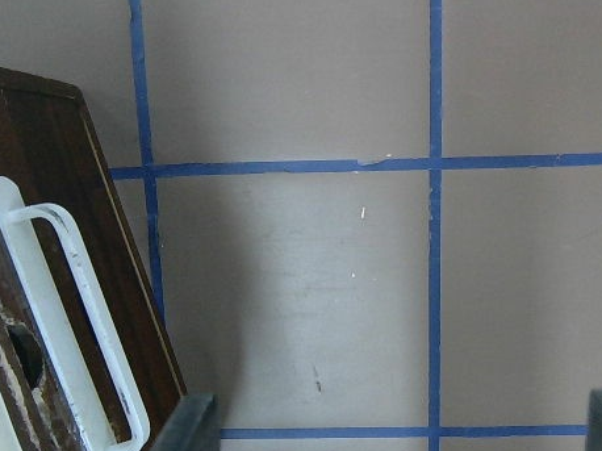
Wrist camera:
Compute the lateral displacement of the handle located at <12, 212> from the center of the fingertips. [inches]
8.4in left
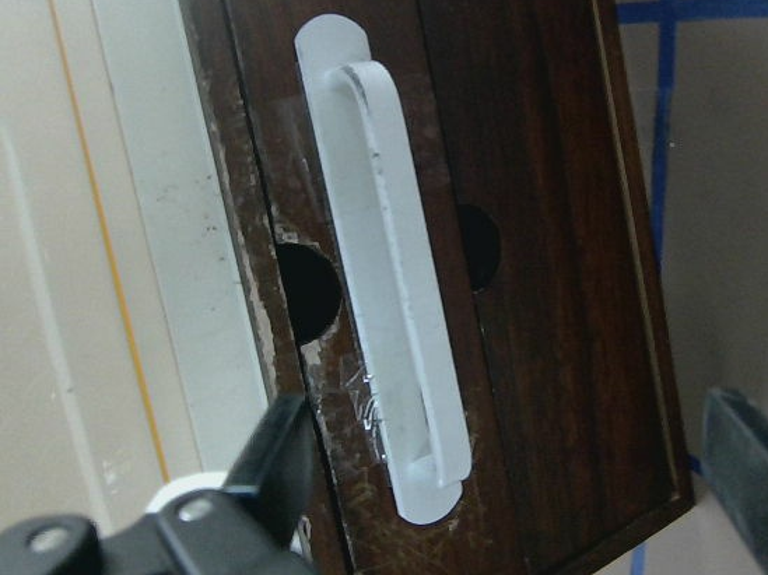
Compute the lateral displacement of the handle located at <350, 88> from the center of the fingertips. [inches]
2.1in left
